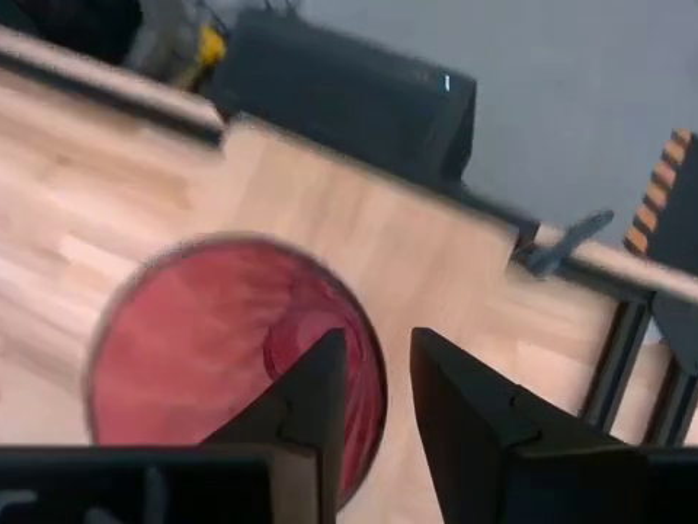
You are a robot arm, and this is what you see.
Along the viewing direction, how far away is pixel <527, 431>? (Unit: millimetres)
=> 62 millimeters
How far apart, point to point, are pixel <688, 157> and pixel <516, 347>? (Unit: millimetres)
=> 1283 millimeters
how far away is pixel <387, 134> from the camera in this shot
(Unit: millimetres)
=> 849 millimeters
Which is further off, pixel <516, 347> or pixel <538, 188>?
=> Pixel <538, 188>
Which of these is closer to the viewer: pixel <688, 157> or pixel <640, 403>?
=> Pixel <640, 403>
